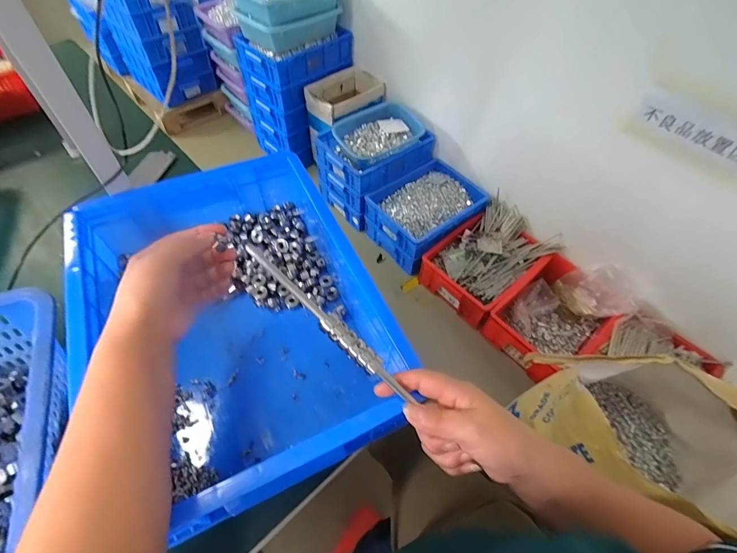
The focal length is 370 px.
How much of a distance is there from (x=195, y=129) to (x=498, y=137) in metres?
1.652

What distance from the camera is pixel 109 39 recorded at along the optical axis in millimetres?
1888

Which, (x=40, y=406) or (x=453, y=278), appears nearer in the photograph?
(x=40, y=406)

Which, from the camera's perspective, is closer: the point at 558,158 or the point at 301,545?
the point at 301,545

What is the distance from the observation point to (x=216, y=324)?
1.623 feet

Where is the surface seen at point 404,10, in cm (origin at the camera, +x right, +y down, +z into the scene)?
(14.3, -104.2, 146.5)

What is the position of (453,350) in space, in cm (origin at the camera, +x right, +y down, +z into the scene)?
(32.0, 28.0, 140.8)

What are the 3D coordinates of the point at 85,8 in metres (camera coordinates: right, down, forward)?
(-1.472, -1.392, 1.941)

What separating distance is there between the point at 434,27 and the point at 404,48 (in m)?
0.203

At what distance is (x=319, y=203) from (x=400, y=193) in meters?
1.108

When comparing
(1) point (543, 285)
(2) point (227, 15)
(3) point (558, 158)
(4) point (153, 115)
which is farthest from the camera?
(4) point (153, 115)

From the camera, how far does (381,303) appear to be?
40.1 cm

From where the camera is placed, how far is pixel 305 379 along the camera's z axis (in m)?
0.458

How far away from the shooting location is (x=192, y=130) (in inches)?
82.84

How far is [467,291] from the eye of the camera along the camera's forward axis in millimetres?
1315

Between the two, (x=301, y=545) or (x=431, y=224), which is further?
(x=431, y=224)

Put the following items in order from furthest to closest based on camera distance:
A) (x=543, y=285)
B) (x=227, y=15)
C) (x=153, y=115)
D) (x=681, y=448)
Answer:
1. (x=153, y=115)
2. (x=227, y=15)
3. (x=543, y=285)
4. (x=681, y=448)

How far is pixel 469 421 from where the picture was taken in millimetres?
307

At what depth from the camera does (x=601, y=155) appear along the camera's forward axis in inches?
46.30

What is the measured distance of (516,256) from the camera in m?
1.478

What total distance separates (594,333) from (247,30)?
5.831 ft

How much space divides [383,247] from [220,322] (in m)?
1.136

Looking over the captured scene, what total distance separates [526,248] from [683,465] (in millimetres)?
831
